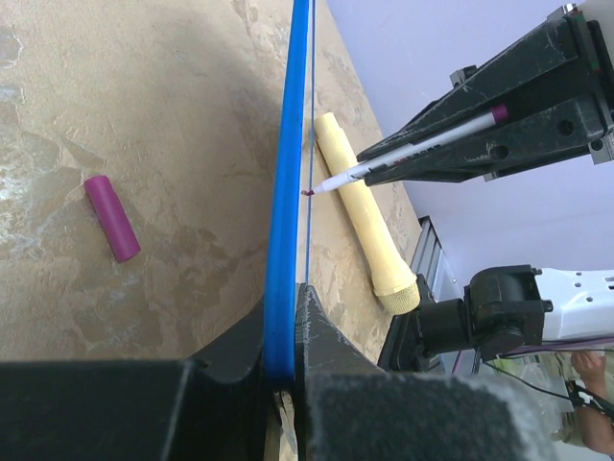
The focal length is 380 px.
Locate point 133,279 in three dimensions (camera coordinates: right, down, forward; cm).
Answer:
(-9.0, 2.3, 18.6)

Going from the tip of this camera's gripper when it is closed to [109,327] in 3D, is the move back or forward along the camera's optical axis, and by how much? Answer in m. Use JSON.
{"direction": "forward", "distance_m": 0.021}

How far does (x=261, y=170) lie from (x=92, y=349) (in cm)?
18.6

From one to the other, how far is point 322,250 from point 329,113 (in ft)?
0.497

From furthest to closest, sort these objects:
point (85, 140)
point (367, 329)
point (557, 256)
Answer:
point (557, 256) > point (367, 329) > point (85, 140)

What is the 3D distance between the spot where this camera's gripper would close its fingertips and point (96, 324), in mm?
91

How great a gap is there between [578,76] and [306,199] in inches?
8.95

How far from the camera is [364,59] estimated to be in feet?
2.097

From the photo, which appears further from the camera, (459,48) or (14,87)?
(459,48)

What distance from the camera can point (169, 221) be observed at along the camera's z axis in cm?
21.4

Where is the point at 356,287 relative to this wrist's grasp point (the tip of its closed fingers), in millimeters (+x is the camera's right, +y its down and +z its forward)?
(54, 32, 246)

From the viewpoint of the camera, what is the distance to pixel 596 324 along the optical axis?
0.369m

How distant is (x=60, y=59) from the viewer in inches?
7.37

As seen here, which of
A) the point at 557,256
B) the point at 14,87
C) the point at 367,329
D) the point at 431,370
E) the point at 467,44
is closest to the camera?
the point at 14,87

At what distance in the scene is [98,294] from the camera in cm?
16.9

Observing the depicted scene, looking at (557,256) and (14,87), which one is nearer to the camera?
(14,87)

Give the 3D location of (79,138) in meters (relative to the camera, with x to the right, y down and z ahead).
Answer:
(-0.116, -0.047, 0.183)

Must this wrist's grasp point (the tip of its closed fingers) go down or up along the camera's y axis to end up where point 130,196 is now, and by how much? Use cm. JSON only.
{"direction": "up", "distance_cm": 4.4}

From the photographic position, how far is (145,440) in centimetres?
2.9

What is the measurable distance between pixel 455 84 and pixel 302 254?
175mm

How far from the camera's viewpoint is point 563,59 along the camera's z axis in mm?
178

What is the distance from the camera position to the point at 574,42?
0.180 meters

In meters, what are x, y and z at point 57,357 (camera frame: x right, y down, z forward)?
(-0.103, 0.050, 0.149)

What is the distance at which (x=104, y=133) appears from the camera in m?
0.195

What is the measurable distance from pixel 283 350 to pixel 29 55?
19.5 cm

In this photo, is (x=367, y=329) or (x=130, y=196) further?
(x=367, y=329)

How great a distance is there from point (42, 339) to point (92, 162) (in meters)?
0.087
